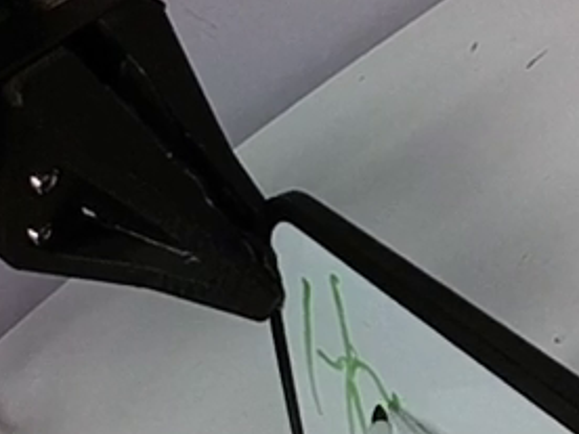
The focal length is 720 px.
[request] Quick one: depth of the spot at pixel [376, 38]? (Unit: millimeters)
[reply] It's roughly 661mm from the lens.
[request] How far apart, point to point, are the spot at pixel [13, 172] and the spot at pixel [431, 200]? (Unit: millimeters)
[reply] Around 332mm.
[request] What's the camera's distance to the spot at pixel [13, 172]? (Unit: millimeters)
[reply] That's 167mm.
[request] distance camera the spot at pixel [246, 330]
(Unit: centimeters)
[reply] Depth: 44.6cm.
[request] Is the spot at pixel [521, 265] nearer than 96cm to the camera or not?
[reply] yes
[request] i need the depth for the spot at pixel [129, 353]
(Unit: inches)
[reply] I'd estimate 18.8in.
